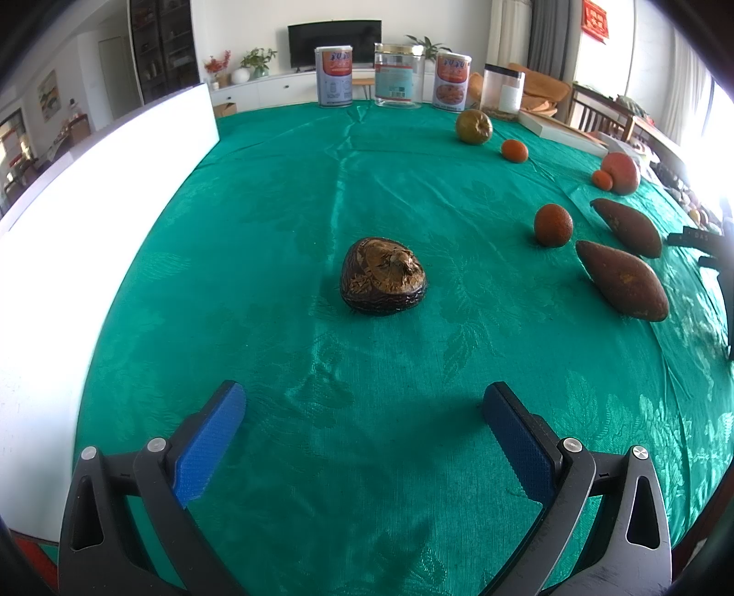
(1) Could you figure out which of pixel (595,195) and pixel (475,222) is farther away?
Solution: pixel (595,195)
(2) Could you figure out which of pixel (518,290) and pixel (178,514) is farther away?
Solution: pixel (518,290)
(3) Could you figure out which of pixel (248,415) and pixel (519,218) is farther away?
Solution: pixel (519,218)
